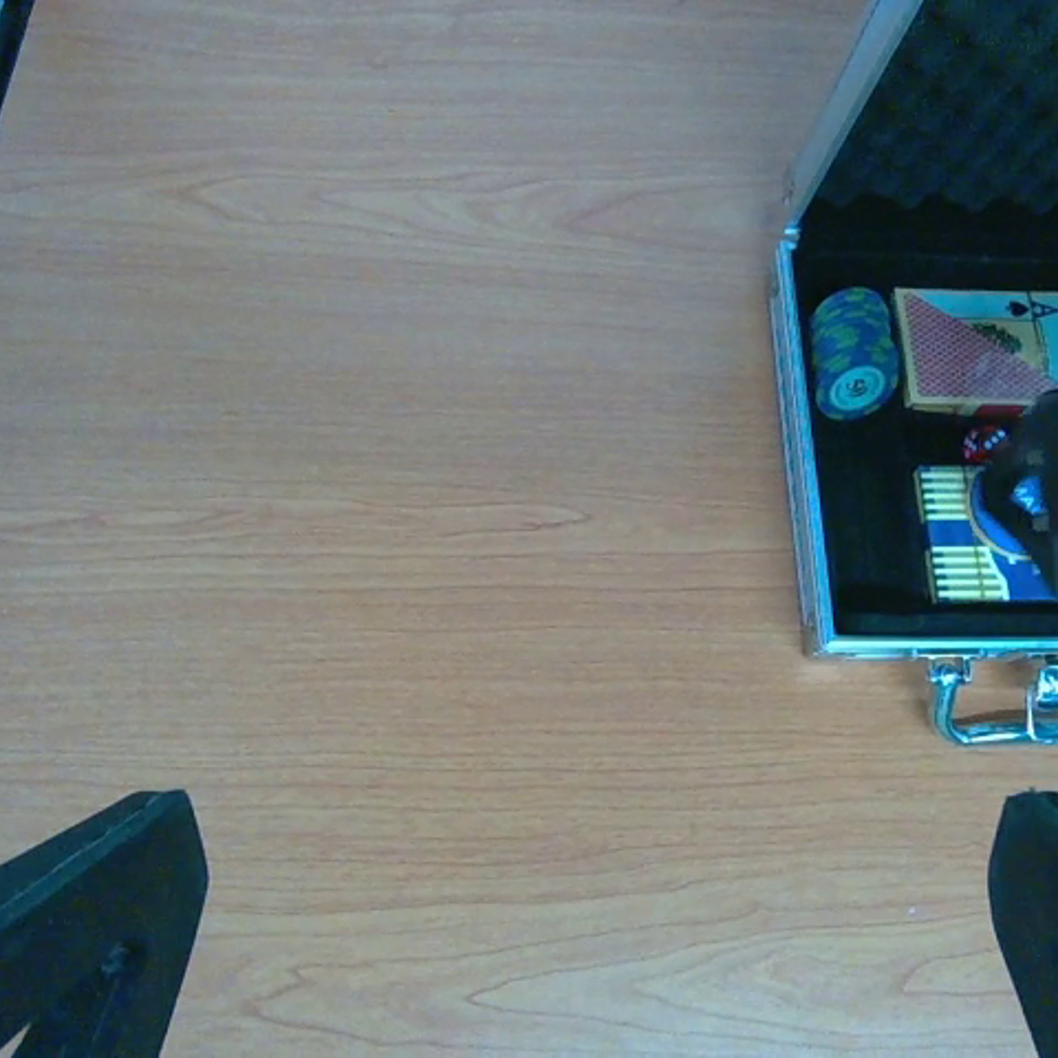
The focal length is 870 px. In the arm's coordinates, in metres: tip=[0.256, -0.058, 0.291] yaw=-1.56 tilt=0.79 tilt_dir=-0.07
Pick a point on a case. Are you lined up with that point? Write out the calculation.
Case: pixel (999, 144)
Spot straight below the gripper: (546, 850)
Error right in the picture ~ 0.191 m
Error up in the picture ~ 0.290 m
Picture right, in the arm's axes = (cos(yaw), sin(yaw)) = (cos(-1.56), sin(-1.56)) = (0.011, -1.000)
Picture up, in the arm's axes = (-sin(yaw), cos(yaw)) = (1.000, 0.011)
Move = error right * picture right + error up * picture up = 0.191 * (0.011, -1.000) + 0.290 * (1.000, 0.011) = (0.292, -0.188) m
Target = tip + move = (0.256, -0.058) + (0.292, -0.188) = (0.548, -0.246) m
Length of the move = sqrt(0.292**2 + (-0.188)**2) = 0.347 m
Lined up (within 0.02 m)? 0.347 >= 0.02, so no
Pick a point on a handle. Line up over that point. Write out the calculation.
Handle: pixel (1052, 721)
Spot straight below the gripper: (546, 850)
Error right in the picture ~ 0.224 m
Error up in the picture ~ 0.053 m
Picture right, in the arm's axes = (cos(yaw), sin(yaw)) = (cos(-1.56), sin(-1.56)) = (0.011, -1.000)
Picture up, in the arm's axes = (-sin(yaw), cos(yaw)) = (1.000, 0.011)
Move = error right * picture right + error up * picture up = 0.224 * (0.011, -1.000) + 0.053 * (1.000, 0.011) = (0.055, -0.223) m
Target = tip + move = (0.256, -0.058) + (0.055, -0.223) = (0.311, -0.281) m
Length of the move = sqrt(0.055**2 + (-0.223)**2) = 0.230 m
Lined up to begin with (within 0.02 m)? 0.230 >= 0.02, so no
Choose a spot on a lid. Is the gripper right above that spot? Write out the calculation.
Lid: pixel (975, 104)
Spot straight below the gripper: (546, 850)
Error right in the picture ~ 0.168 m
Error up in the picture ~ 0.286 m
Picture right, in the arm's axes = (cos(yaw), sin(yaw)) = (cos(-1.56), sin(-1.56)) = (0.011, -1.000)
Picture up, in the arm's axes = (-sin(yaw), cos(yaw)) = (1.000, 0.011)
Move = error right * picture right + error up * picture up = 0.168 * (0.011, -1.000) + 0.286 * (1.000, 0.011) = (0.288, -0.165) m
Target = tip + move = (0.256, -0.058) + (0.288, -0.165) = (0.544, -0.223) m
Length of the move = sqrt(0.288**2 + (-0.165)**2) = 0.332 m
Lined up (within 0.02 m)? 0.332 >= 0.02, so no
